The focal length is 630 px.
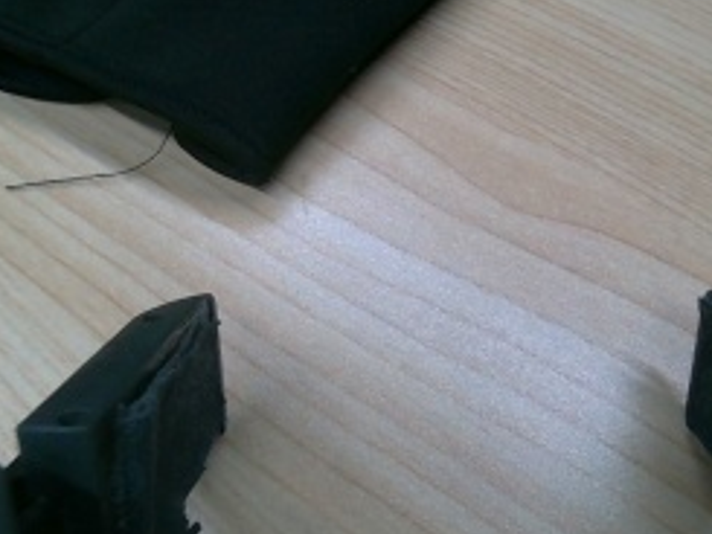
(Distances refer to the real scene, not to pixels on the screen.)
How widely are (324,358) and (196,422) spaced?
0.035 meters

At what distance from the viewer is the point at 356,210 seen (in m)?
0.127

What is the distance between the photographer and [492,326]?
0.368 feet

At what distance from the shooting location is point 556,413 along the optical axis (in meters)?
0.104

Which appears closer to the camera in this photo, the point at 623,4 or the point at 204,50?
the point at 204,50

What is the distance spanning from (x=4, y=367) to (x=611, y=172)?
121mm

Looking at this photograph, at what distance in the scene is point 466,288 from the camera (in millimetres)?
116

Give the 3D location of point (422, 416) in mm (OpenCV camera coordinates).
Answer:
(11, 25, 105)

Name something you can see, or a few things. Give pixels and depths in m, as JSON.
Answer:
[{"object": "black glove cuff", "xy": [207, 36], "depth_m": 0.134}]

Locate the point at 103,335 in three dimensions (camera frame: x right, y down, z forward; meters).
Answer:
(-0.045, 0.012, 0.115)

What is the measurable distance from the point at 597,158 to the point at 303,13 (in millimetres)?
69

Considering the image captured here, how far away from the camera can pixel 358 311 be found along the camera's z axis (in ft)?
0.378

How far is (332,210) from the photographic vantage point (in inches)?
5.00

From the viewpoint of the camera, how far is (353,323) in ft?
0.375

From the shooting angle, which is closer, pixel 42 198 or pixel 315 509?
pixel 315 509

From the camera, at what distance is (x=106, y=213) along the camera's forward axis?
12.9cm

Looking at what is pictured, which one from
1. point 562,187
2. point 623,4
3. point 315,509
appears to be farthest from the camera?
point 623,4

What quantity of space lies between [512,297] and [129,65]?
0.292 ft
